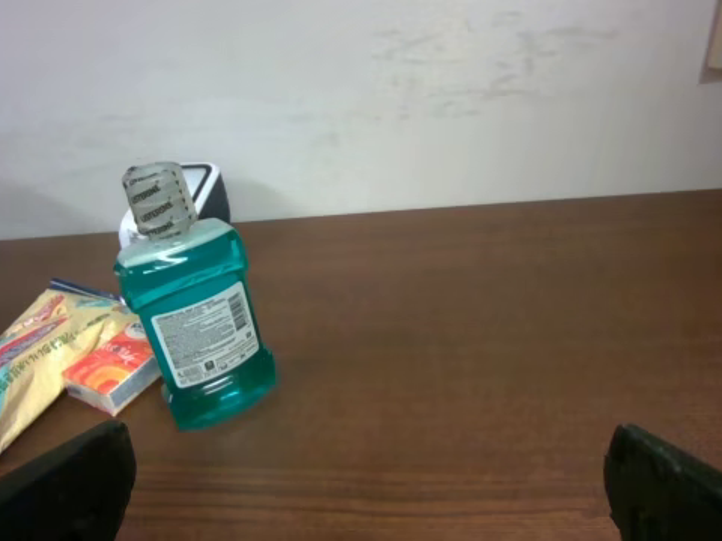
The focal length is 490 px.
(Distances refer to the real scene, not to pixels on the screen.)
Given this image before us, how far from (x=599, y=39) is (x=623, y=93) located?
6.8cm

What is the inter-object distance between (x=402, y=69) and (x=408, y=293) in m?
0.262

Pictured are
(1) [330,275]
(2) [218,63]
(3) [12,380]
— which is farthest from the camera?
(2) [218,63]

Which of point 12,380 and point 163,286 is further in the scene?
point 12,380

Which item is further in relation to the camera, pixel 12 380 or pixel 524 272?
pixel 524 272

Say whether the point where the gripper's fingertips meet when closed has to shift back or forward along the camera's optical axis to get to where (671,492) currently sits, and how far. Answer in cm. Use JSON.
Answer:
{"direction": "back", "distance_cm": 2.1}

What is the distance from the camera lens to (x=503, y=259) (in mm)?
493

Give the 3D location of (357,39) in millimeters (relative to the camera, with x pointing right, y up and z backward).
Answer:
(-4, 253, -533)

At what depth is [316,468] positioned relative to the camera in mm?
297

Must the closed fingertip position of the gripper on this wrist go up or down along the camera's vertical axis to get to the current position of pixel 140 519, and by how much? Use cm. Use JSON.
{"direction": "down", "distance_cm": 10.9}

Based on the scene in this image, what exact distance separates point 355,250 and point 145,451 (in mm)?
297

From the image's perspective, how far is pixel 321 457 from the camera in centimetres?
30.4

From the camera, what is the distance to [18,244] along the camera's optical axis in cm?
67.1

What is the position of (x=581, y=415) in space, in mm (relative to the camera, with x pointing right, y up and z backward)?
(141, -93, -309)

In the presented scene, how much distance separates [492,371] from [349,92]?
1.196ft

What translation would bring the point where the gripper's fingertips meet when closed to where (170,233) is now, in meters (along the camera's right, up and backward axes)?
(-0.107, 0.055, -0.178)

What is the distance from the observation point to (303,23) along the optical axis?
0.528 m

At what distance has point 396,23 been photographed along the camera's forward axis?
52.2 cm

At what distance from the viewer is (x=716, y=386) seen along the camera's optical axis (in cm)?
31.6

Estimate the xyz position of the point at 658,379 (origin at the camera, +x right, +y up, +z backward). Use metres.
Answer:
(0.203, -0.075, -0.329)

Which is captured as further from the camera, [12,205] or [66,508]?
[12,205]

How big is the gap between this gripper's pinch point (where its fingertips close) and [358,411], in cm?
24.7

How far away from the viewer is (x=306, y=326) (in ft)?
1.401

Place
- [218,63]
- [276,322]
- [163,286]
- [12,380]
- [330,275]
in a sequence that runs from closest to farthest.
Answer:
[163,286] < [12,380] < [276,322] < [330,275] < [218,63]

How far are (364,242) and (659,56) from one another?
380mm

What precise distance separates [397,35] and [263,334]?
350 mm

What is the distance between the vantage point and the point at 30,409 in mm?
346
